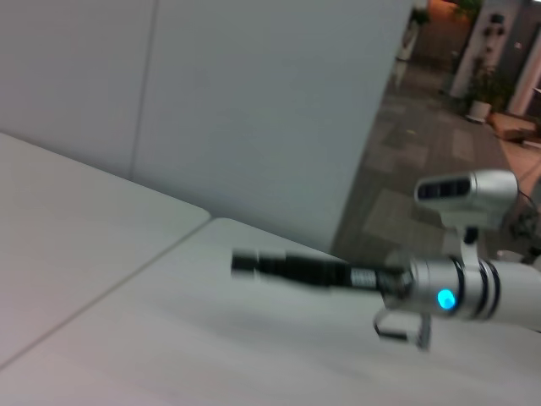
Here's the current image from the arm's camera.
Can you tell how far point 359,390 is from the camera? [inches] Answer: It's 21.6 in away.
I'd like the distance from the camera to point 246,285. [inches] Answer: Around 27.0 in.
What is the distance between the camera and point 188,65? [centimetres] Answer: Approximately 82.3 cm.
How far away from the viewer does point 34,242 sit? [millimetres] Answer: Approximately 666 mm.
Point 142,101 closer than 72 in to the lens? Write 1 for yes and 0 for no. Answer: 1
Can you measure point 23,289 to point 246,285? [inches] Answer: Around 10.5 in.
